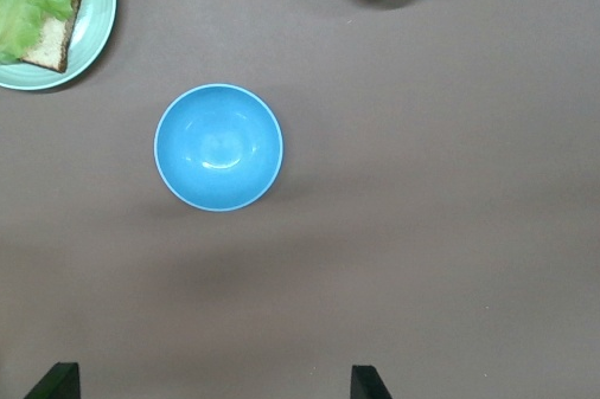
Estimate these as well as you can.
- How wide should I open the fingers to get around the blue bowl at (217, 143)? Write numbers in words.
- one hundred thirty-five millimetres
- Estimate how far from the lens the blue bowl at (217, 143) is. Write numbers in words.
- five hundred fifteen millimetres
